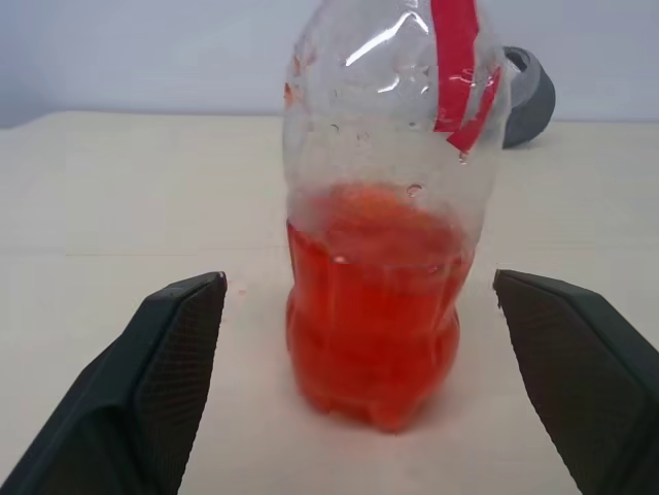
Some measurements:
Give me the range from the camera to the spot at (580, 302). (Unit: m)
Answer:
That's 0.073 m.
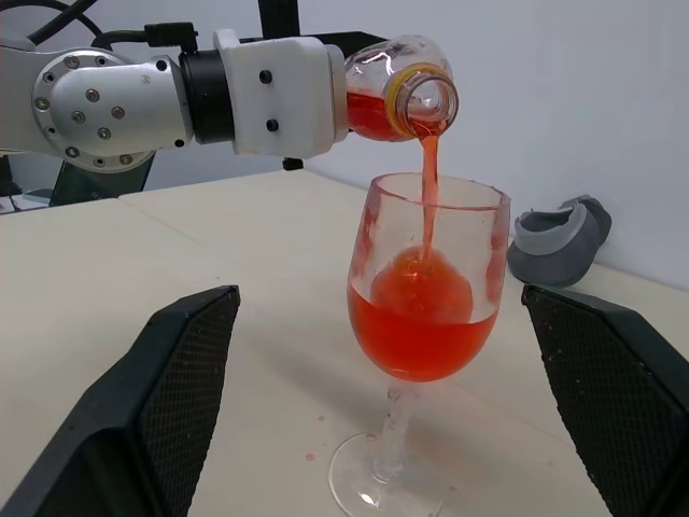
Give me the range from the camera to the spot at (108, 79). (Unit: m)
Answer:
That's 0.193 m.
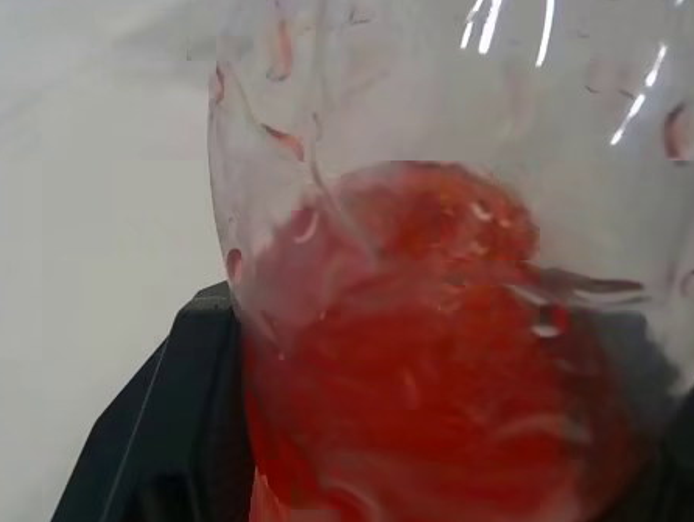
Give me the range from the camera to the spot at (196, 366). (Unit: m)
Answer:
That's 0.068 m.
